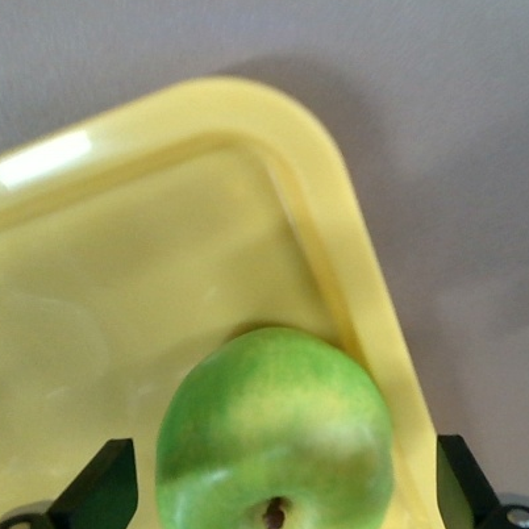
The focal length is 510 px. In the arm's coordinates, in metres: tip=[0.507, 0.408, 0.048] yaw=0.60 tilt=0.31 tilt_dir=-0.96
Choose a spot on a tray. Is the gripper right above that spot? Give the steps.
Tray: at (73, 269)
Spot straight below the gripper: (286, 446)
Error right in the image ≈ -0.072 m
Error up in the image ≈ 0.051 m
Image right, in the arm's axes = (cos(yaw), sin(yaw)) = (cos(0.60), sin(0.60)) = (0.825, 0.565)
Image up, in the arm's axes = (-sin(yaw), cos(yaw)) = (-0.565, 0.825)
Move = error right · image right + error up · image up = -0.072 · (0.825, 0.565) + 0.051 · (-0.565, 0.825) = (-0.088, 0.001) m
New position = tip + move = (0.507, 0.408) + (-0.088, 0.001) = (0.419, 0.409) m
Distance to move = √((-0.088)² + 0.001²) = 0.088 m
Lined up (within 0.02 m)? 0.088 ≥ 0.02, so no
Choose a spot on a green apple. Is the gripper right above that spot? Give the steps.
Green apple: at (274, 470)
Spot straight below the gripper: (286, 446)
Error right in the image ≈ -0.003 m
Error up in the image ≈ 0.010 m, after correcting for the viewing angle (in raw pixels, the point is below the landing spot)
Image right, in the arm's axes = (cos(yaw), sin(yaw)) = (cos(0.60), sin(0.60)) = (0.825, 0.565)
Image up, in the arm's axes = (-sin(yaw), cos(yaw)) = (-0.565, 0.825)
Move = error right · image right + error up · image up = -0.003 · (0.825, 0.565) + 0.010 · (-0.565, 0.825) = (-0.008, 0.007) m
New position = tip + move = (0.507, 0.408) + (-0.008, 0.007) = (0.499, 0.415) m
Distance to move = √((-0.008)² + 0.007²) = 0.011 m
Lined up (within 0.02 m)? 0.011 < 0.02, so yes
